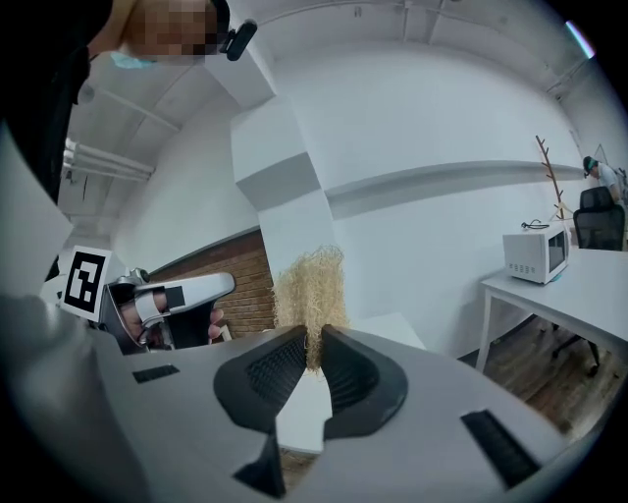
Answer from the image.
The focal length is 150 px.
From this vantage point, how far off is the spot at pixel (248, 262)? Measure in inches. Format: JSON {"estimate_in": 40.8}
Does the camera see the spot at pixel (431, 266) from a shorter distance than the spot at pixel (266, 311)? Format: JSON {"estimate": true}
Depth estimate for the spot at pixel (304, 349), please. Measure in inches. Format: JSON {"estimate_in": 4.0}
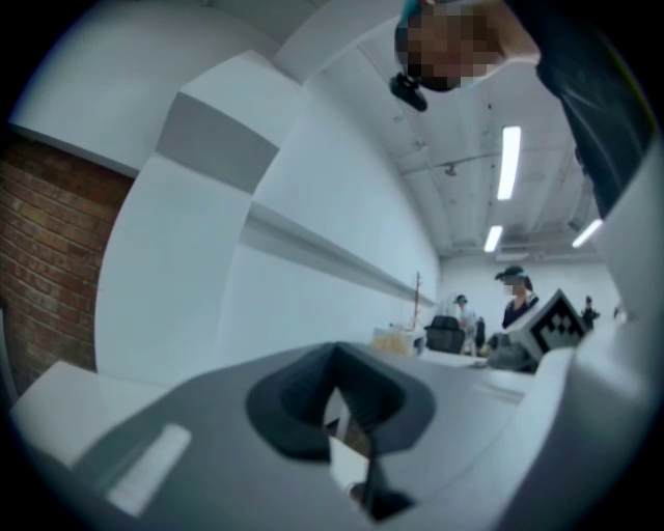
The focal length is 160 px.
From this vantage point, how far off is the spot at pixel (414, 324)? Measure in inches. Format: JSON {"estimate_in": 71.3}
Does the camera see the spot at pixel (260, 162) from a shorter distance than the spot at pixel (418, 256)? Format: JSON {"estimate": true}
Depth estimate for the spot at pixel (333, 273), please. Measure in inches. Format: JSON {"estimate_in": 41.7}
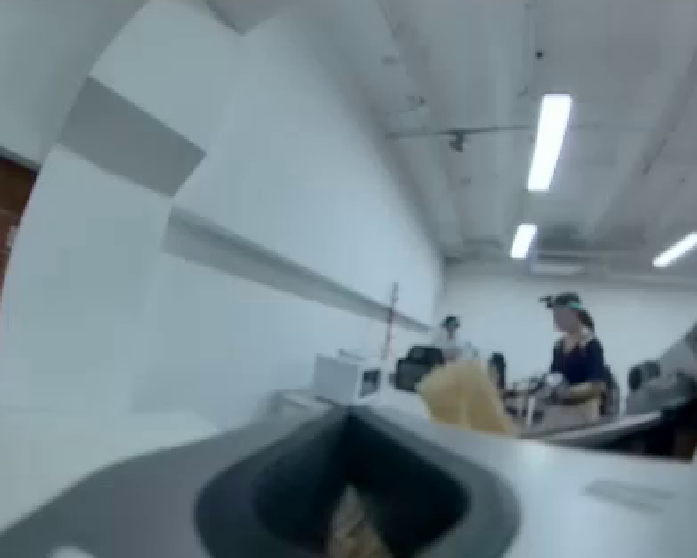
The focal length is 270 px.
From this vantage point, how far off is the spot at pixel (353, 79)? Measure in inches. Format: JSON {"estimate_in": 71.5}
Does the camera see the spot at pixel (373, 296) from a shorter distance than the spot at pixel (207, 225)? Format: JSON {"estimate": false}
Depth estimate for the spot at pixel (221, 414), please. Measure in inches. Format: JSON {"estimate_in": 44.5}
